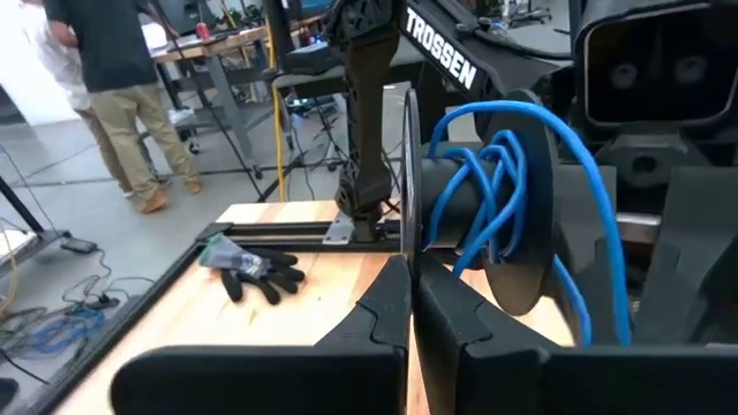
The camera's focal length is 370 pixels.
Input: Give me the depth of the spot at pixel 385,364.
Output: Approximately 3.4cm
Input: Give me the depth of the spot at pixel 675,186.
Output: Approximately 12.0cm
Input: Give me the depth of the spot at pixel 398,279.
Output: Approximately 8.6cm
